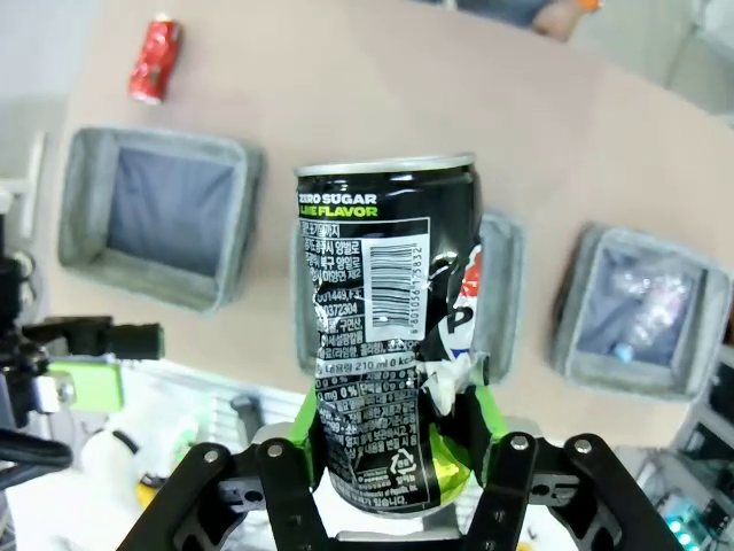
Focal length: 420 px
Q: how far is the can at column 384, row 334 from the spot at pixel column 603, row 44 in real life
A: 177.5 cm
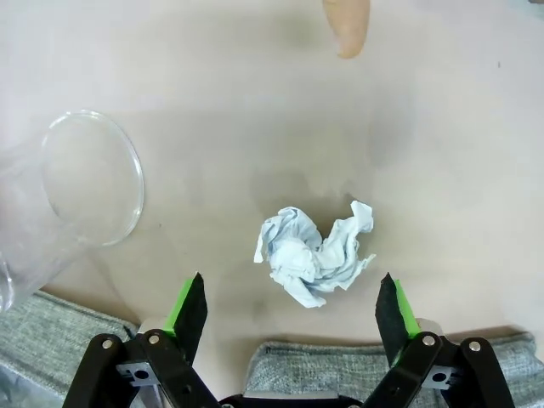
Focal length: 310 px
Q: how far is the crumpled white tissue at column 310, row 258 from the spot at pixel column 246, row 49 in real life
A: 11.4 cm
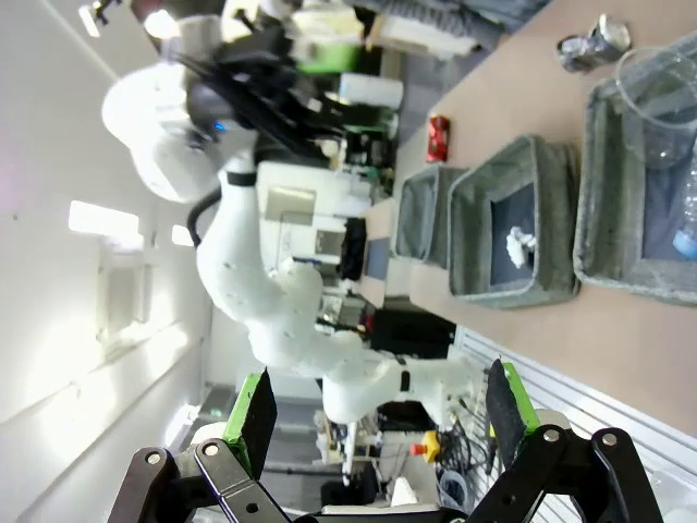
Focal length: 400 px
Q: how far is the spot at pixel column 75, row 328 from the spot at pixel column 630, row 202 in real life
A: 288.3 cm
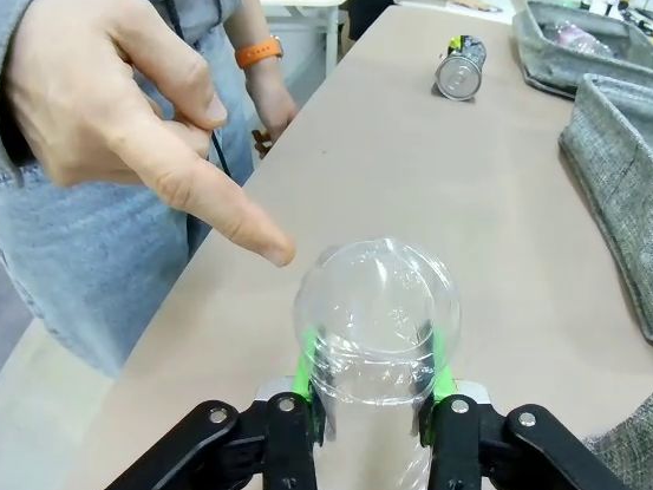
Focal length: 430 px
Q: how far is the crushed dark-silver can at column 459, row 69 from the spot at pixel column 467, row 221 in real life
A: 27.4 cm
